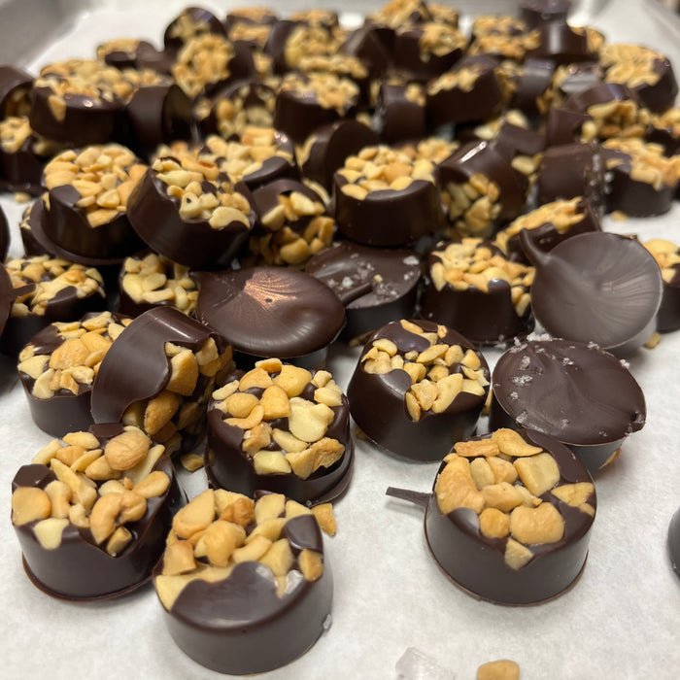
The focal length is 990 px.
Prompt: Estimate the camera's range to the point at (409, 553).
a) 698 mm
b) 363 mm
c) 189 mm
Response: c) 189 mm

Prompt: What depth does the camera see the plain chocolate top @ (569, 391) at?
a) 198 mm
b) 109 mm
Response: a) 198 mm

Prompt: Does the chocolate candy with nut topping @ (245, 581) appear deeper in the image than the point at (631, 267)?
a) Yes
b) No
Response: b) No

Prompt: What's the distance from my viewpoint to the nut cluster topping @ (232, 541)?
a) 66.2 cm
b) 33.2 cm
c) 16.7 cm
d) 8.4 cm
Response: c) 16.7 cm

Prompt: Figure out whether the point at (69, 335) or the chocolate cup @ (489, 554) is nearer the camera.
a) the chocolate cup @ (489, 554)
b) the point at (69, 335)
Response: a) the chocolate cup @ (489, 554)

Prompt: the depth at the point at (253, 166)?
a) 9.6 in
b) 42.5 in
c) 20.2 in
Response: a) 9.6 in

